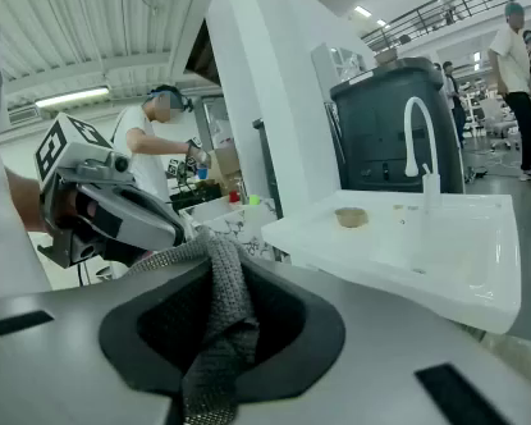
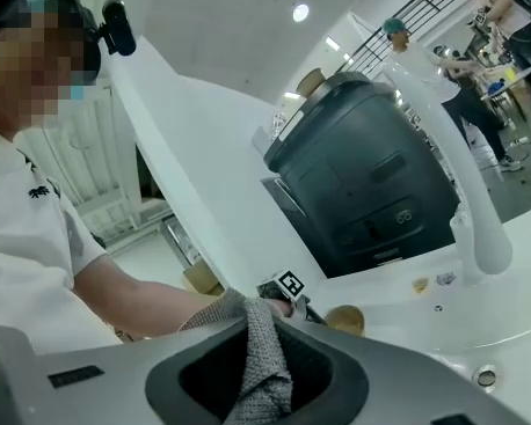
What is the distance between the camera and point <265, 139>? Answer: The camera sees point <265, 139> at a depth of 2.26 m.
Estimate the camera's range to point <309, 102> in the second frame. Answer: From where the picture was taken, point <309, 102> in the second frame is about 0.50 m away.
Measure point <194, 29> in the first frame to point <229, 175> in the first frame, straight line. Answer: As the crow flies, point <194, 29> in the first frame to point <229, 175> in the first frame is 1.82 m.
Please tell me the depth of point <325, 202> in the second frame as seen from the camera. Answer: Point <325, 202> in the second frame lies at roughly 0.67 m from the camera.
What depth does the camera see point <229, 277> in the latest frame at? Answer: From the lens, point <229, 277> in the latest frame is about 0.57 m away.
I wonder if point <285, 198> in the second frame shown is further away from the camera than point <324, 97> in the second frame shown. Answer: yes
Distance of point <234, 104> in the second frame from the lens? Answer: The camera is separated from point <234, 104> in the second frame by 2.63 m.
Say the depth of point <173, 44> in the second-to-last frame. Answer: Relative to the camera, point <173, 44> in the second-to-last frame sits at a depth of 1.70 m.
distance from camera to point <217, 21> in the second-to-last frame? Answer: The camera sees point <217, 21> in the second-to-last frame at a depth of 1.24 m.
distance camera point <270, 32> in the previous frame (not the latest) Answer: Point <270, 32> in the previous frame (not the latest) lies at roughly 0.64 m from the camera.
